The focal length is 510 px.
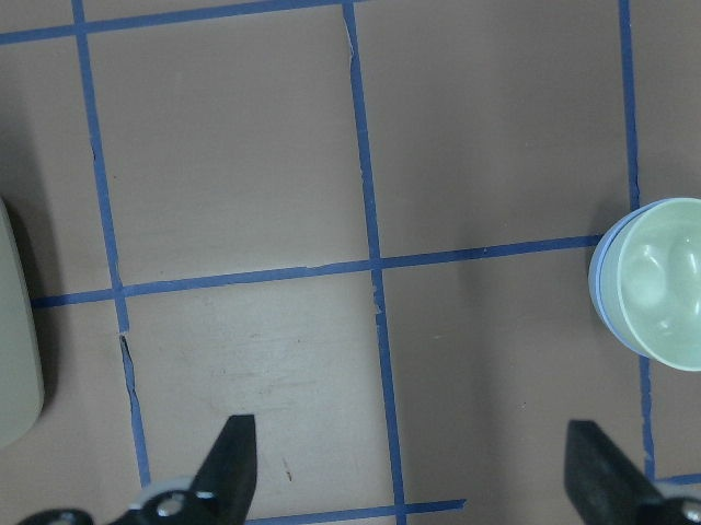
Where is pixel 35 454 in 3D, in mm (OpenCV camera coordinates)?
(-311, 186, 494)

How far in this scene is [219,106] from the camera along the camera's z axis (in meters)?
0.461

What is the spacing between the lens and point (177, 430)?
490 millimetres

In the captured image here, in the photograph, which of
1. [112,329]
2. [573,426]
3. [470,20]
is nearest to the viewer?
[573,426]

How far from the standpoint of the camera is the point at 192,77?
45.9cm

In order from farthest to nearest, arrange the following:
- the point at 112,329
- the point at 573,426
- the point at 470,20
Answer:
the point at 112,329 > the point at 470,20 > the point at 573,426

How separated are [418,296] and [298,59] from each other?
0.242 metres

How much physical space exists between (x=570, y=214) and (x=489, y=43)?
6.74 inches

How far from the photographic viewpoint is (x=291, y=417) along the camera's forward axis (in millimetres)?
486

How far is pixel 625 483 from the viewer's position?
0.368 ft

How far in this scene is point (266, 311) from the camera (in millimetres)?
477

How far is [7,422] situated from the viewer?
452 millimetres

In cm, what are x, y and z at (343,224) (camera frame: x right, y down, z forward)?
(-0.9, -3.7, 46.9)

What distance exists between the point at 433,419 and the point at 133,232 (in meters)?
0.333

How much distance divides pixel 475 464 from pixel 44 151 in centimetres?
50.0

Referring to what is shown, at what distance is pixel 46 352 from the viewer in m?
0.485

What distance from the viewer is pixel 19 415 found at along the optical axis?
18.06 inches

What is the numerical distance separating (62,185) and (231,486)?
0.441 meters

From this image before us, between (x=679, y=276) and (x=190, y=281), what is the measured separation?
0.449 m

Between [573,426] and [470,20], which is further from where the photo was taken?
[470,20]

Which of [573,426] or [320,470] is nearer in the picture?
[573,426]

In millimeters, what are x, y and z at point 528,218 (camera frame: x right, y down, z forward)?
(161, -43, 466)

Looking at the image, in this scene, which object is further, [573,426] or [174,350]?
[174,350]
